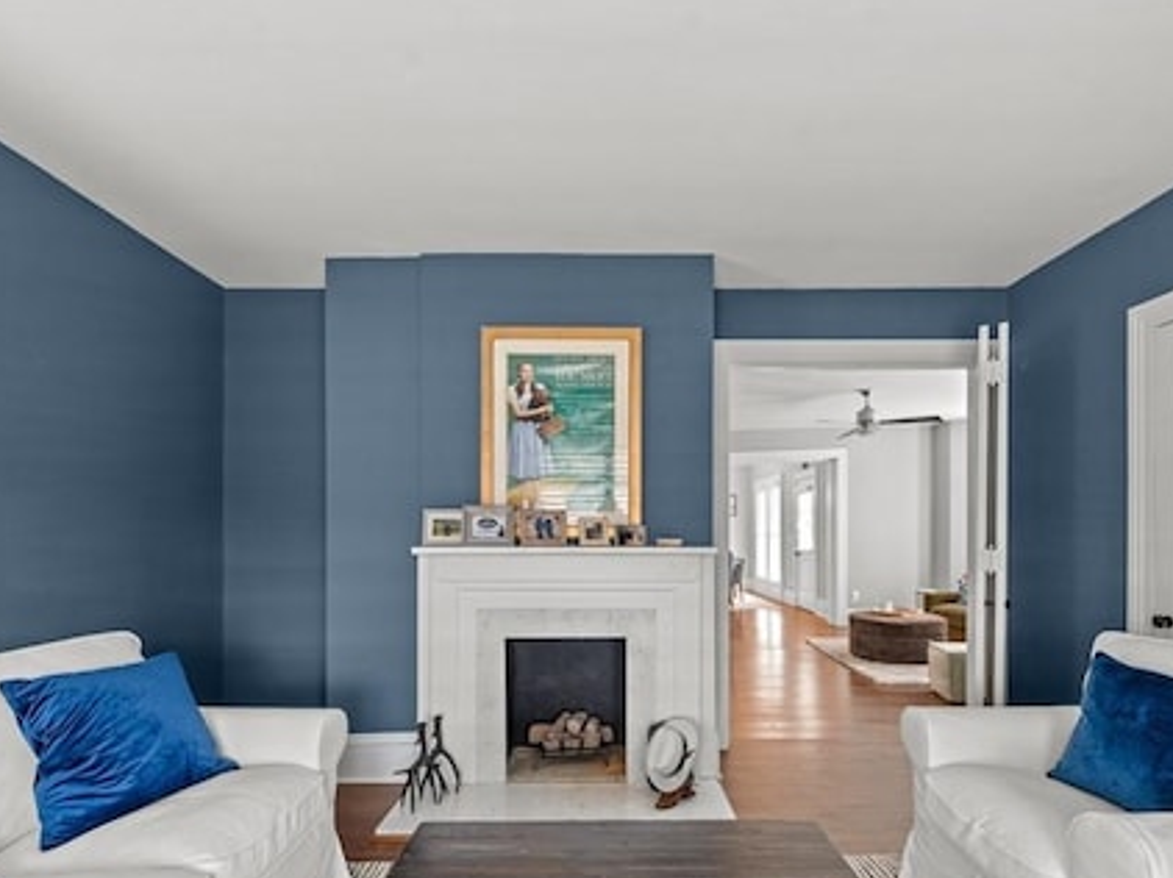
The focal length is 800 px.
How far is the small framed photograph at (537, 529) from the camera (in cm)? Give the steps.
Edge pixels: (510, 523), (568, 523)
Physical size ≈ 28.1 cm
Apparent size = 568 − 510 = 58 px
Depth = focal length × physical size ÷ apparent size = 800 × 28.1 ÷ 58 = 387.6 cm
